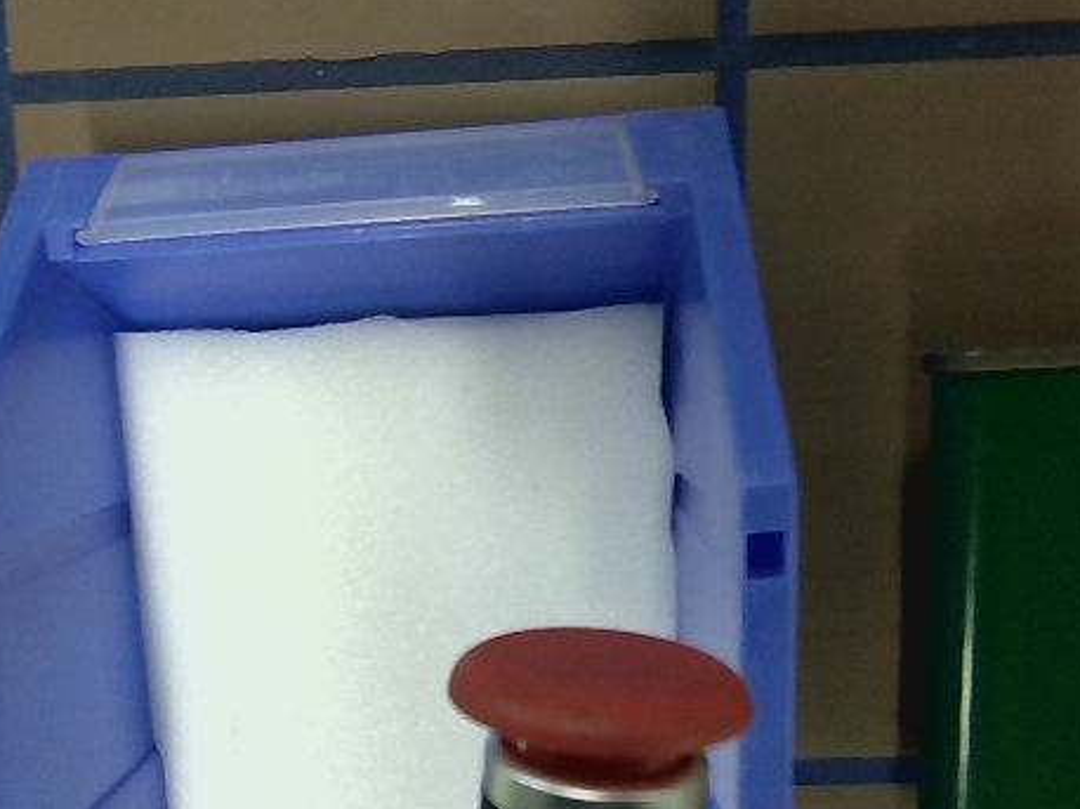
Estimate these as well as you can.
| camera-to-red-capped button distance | 0.139 metres. |
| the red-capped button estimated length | 0.040 metres. |
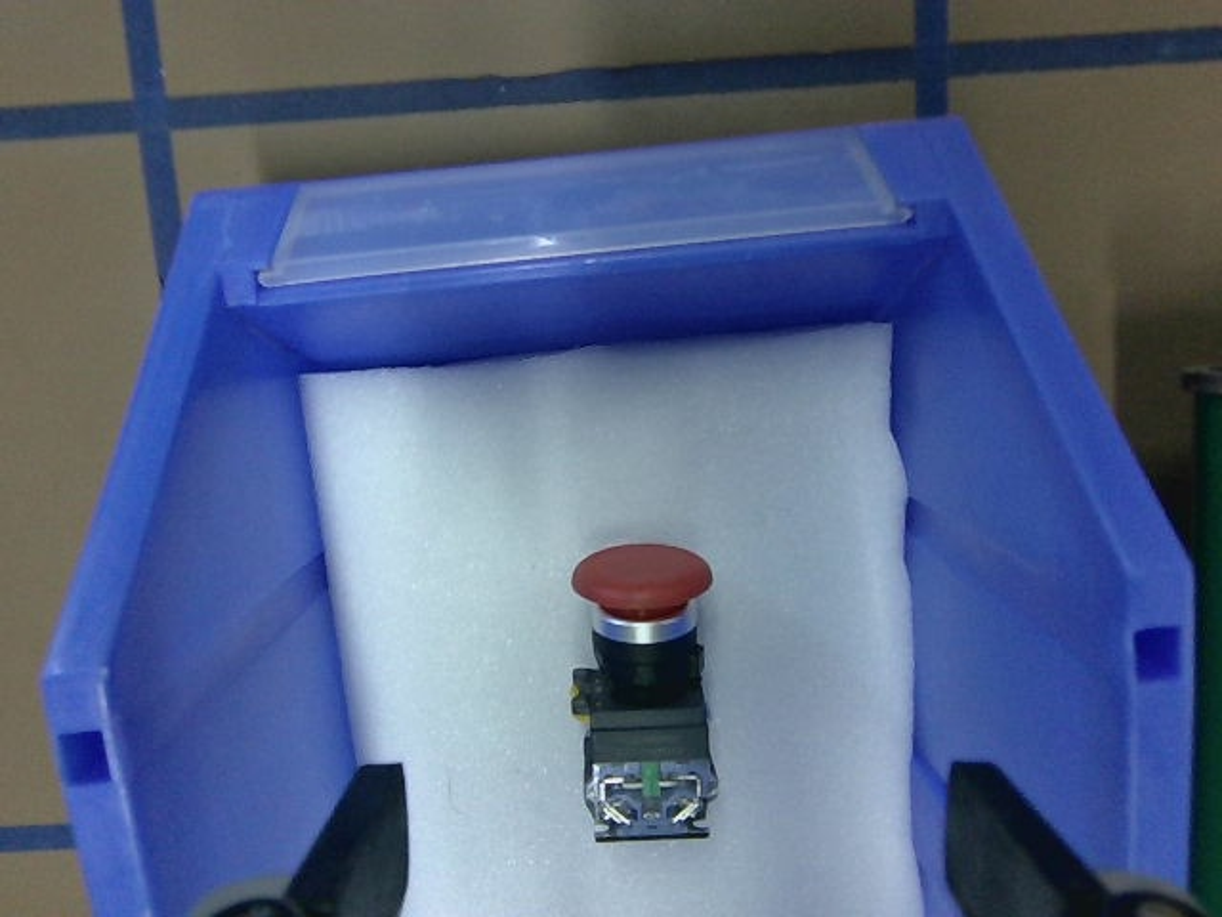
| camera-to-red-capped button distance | 0.231 metres. |
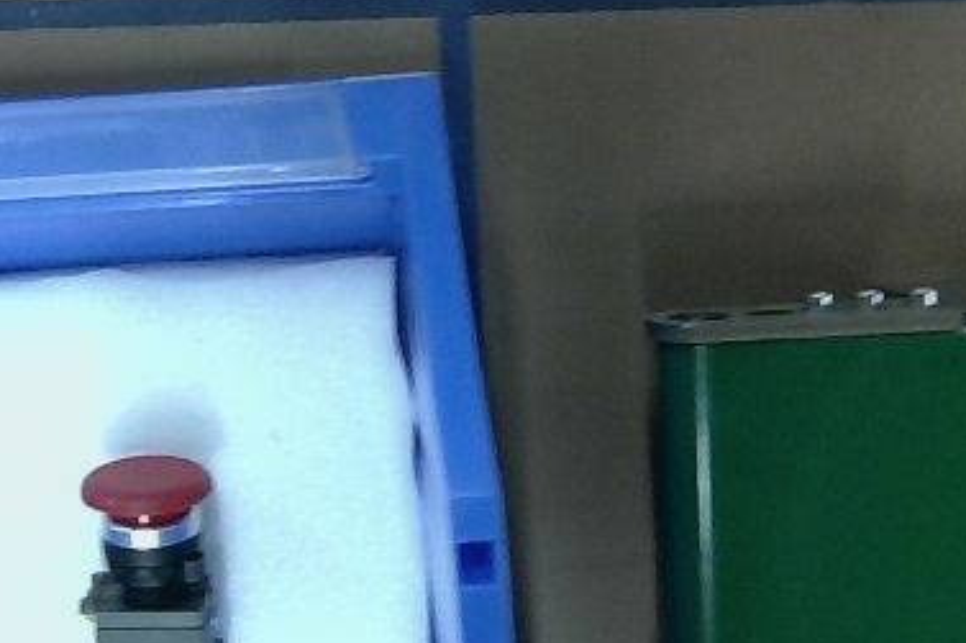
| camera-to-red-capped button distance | 0.347 metres. |
